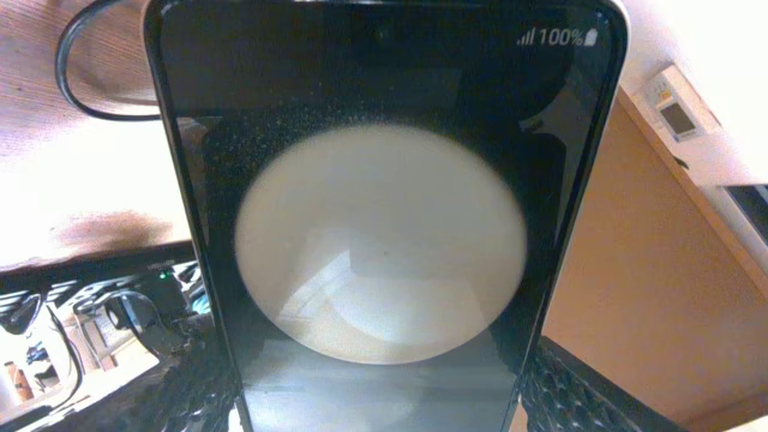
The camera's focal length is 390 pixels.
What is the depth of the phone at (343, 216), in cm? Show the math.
Real span ≈ 7.3 cm
Opposite edges: (189, 216), (575, 216)
Apparent span = 575 - 189 = 386 px
Distance from the camera = focal length × real span / apparent span = 390 × 7.3 / 386 = 7.4 cm
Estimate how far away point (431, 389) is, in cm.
9.7
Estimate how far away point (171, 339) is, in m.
0.485
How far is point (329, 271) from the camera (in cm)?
8.0
